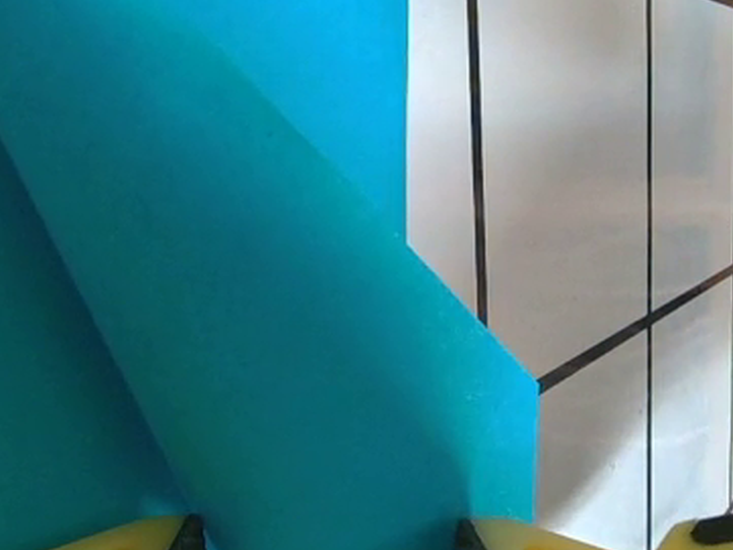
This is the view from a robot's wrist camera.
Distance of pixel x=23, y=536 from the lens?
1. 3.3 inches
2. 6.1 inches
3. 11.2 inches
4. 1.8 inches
1. 3.3 inches
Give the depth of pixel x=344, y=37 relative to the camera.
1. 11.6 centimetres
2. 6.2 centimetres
1. 11.6 centimetres
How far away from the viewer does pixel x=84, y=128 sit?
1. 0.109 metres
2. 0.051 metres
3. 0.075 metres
3. 0.075 metres
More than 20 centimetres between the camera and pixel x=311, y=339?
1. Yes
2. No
2. No
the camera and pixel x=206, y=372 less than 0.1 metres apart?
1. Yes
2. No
1. Yes
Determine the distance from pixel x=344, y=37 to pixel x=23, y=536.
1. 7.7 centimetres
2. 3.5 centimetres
1. 7.7 centimetres
